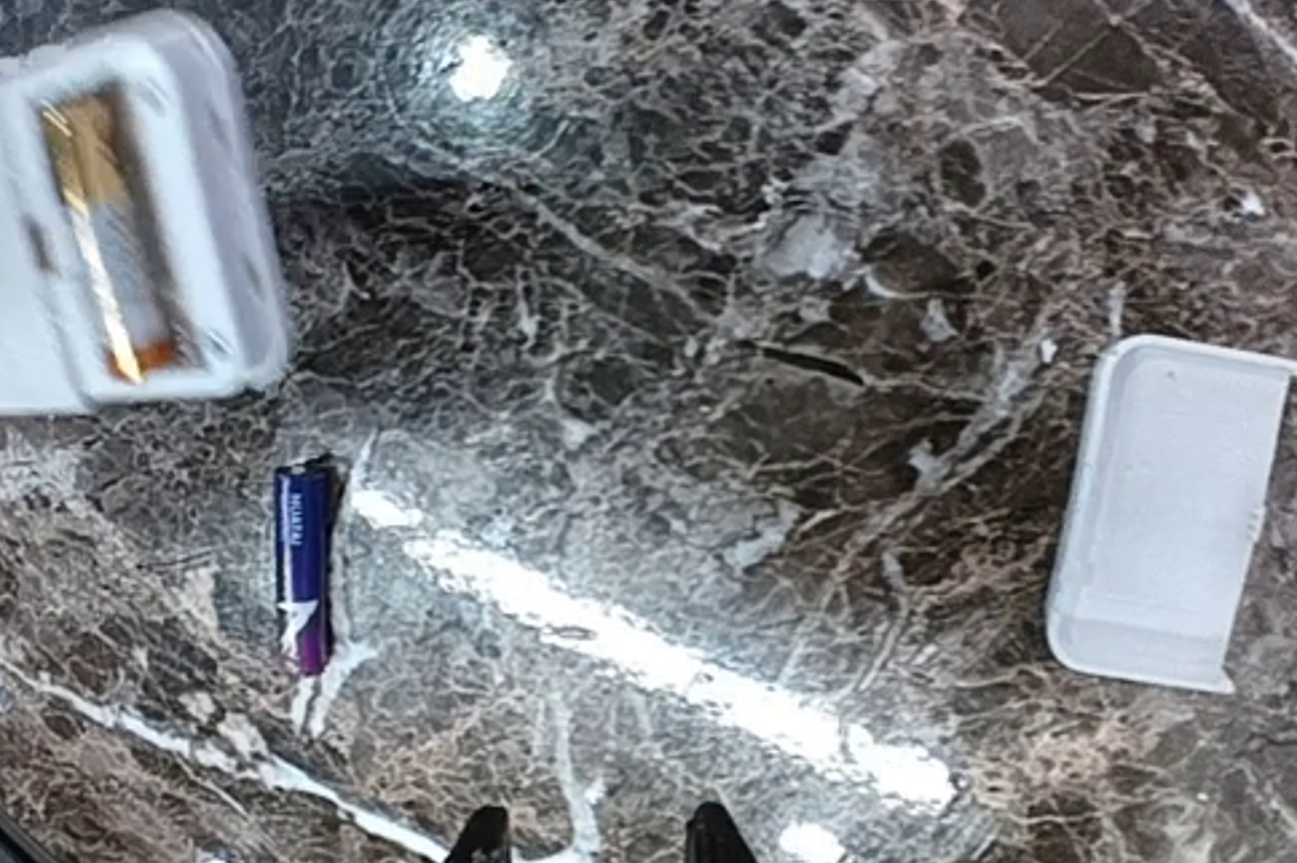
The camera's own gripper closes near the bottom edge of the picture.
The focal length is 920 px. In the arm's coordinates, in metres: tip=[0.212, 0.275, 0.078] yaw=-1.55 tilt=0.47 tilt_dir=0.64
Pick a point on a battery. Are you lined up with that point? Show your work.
Battery: pixel (306, 489)
Where the gripper would land: (707, 643)
Gap right in the picture ~ -0.078 m
Gap up in the picture ~ 0.026 m
Picture right, in the arm's axes = (cos(yaw), sin(yaw)) = (cos(-1.55), sin(-1.55)) = (0.021, -1.000)
Picture up, in the arm's axes = (-sin(yaw), cos(yaw)) = (1.000, 0.021)
Move = gap right * picture right + gap up * picture up = -0.078 * (0.021, -1.000) + 0.026 * (1.000, 0.021) = (0.024, 0.079) m
Target = tip + move = (0.212, 0.275) + (0.024, 0.079) = (0.236, 0.354) m
Length of the move = sqrt(0.024**2 + 0.079**2) = 0.083 m
Lined up (within 0.02 m)? 0.083 >= 0.02, so no
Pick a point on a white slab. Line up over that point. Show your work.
White slab: pixel (1183, 422)
Where the gripper would land: (707, 643)
Gap right in the picture ~ 0.079 m
Gap up in the picture ~ 0.042 m
Picture right, in the arm's axes = (cos(yaw), sin(yaw)) = (cos(-1.55), sin(-1.55)) = (0.021, -1.000)
Picture up, in the arm's axes = (-sin(yaw), cos(yaw)) = (1.000, 0.021)
Move = gap right * picture right + gap up * picture up = 0.079 * (0.021, -1.000) + 0.042 * (1.000, 0.021) = (0.044, -0.078) m
Target = tip + move = (0.212, 0.275) + (0.044, -0.078) = (0.256, 0.197) m
Length of the move = sqrt(0.044**2 + (-0.078)**2) = 0.090 m
Lined up to begin with (within 0.02 m)? 0.090 >= 0.02, so no
